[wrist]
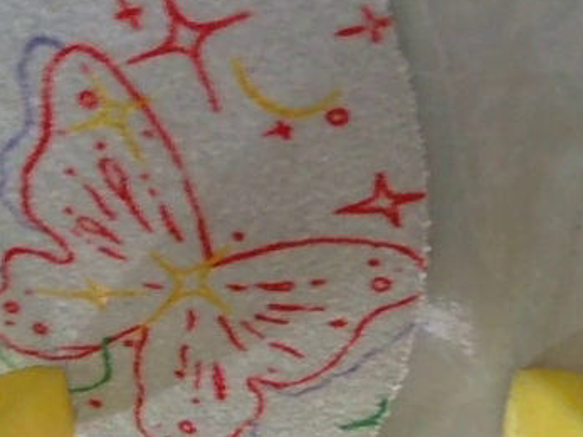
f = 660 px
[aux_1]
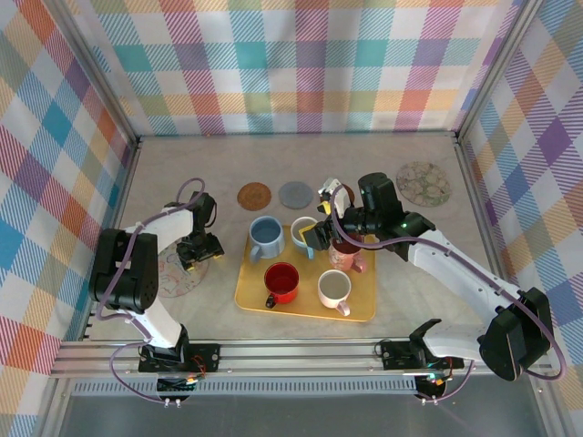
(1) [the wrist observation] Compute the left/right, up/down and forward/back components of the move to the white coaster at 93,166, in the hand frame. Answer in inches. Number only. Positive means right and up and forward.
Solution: [-0.9, 1.4, 0.1]
